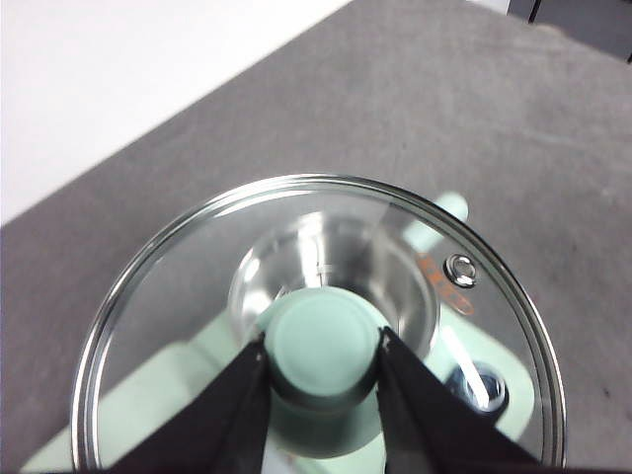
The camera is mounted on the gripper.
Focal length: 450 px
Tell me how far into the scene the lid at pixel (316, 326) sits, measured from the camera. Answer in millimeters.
Roughly 109 millimeters.

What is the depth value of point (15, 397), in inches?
17.0 inches from the camera.

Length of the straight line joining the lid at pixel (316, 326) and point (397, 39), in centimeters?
About 74.2 centimeters apart.

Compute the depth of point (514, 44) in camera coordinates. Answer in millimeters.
Roughly 734 millimeters from the viewpoint.

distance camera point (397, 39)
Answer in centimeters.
Somewhere near 75.0 centimeters.

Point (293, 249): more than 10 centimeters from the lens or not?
yes

